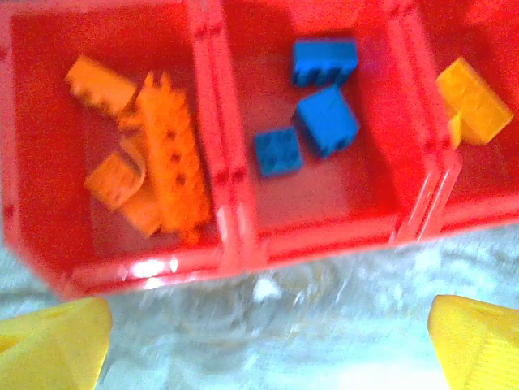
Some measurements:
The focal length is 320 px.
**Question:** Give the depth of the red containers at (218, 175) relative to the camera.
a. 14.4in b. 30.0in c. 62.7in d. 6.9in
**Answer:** d. 6.9in

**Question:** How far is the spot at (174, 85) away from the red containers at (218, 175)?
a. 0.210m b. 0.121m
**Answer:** b. 0.121m

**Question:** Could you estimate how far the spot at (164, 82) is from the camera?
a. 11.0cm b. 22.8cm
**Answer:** b. 22.8cm

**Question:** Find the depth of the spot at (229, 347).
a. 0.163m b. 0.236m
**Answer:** b. 0.236m

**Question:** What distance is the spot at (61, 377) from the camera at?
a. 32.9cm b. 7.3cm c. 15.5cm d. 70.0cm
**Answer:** b. 7.3cm

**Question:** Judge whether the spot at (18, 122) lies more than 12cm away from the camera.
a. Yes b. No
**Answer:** a. Yes

